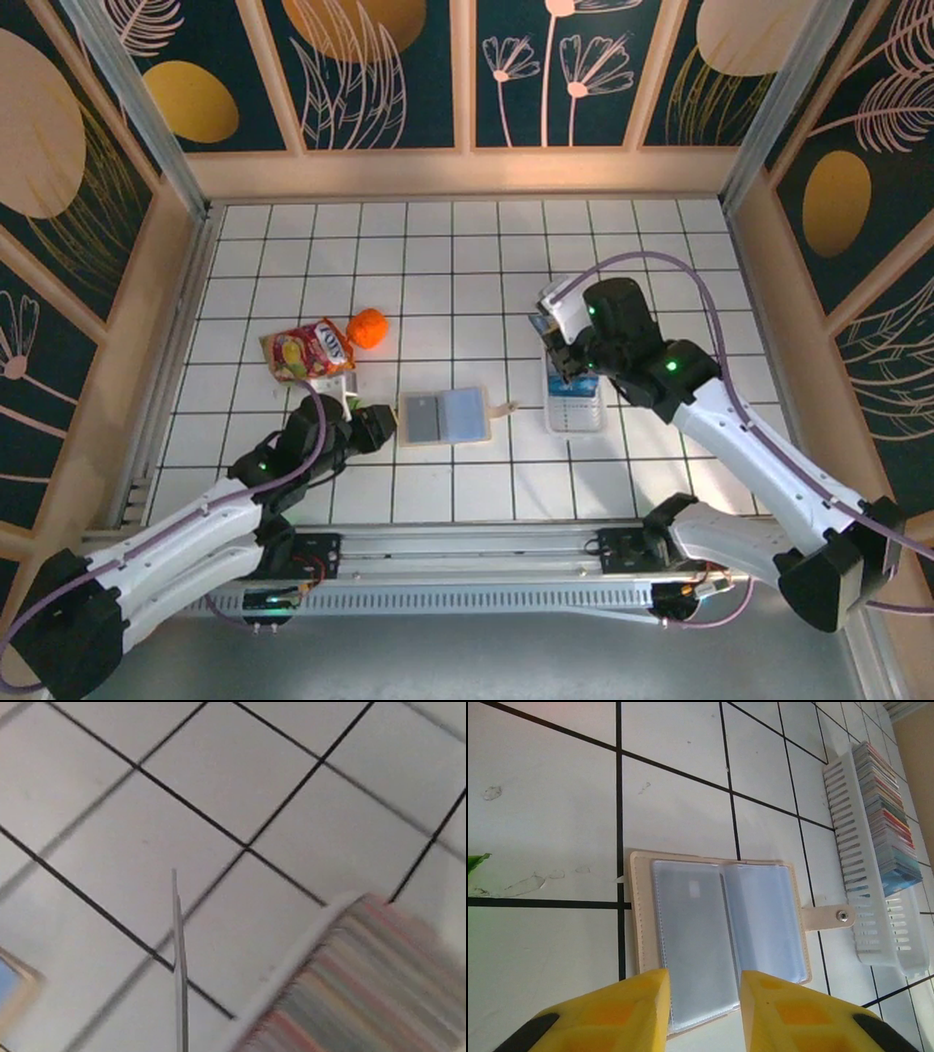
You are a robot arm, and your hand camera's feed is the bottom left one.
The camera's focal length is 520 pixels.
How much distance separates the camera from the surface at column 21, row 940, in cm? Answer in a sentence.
The surface at column 21, row 940 appears at a camera distance of 30.3 cm.

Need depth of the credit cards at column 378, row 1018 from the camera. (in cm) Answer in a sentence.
Measured from the camera, the credit cards at column 378, row 1018 is 26.9 cm away.

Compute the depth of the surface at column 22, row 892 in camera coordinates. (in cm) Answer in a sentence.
From where the picture was taken, the surface at column 22, row 892 is about 31.6 cm away.

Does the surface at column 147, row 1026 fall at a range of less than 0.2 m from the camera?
no

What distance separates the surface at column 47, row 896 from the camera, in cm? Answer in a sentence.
From the lens, the surface at column 47, row 896 is about 31.8 cm away.

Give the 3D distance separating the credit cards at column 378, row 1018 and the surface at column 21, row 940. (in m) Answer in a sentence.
Measured in 3D, the distance from the credit cards at column 378, row 1018 to the surface at column 21, row 940 is 0.208 m.

